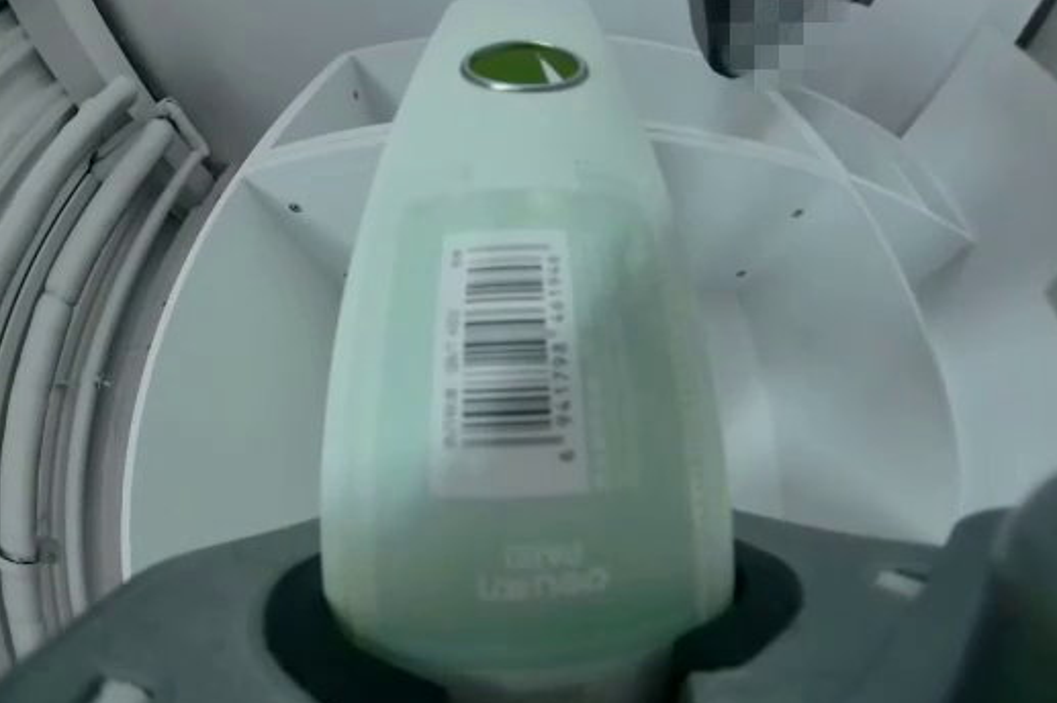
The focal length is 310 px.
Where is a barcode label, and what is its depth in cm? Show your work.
Location: (506, 411)
Edge pixels: (436, 364), (577, 364)
Size in the image = 577 - 436 = 141 px
Real size ≈ 3.5 cm
Distance from the camera = focal length · real size / size in the image = 310 · 3.5 / 141 = 7.7 cm
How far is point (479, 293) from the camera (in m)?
0.08
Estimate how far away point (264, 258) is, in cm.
24.8
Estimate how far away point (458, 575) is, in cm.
6.1
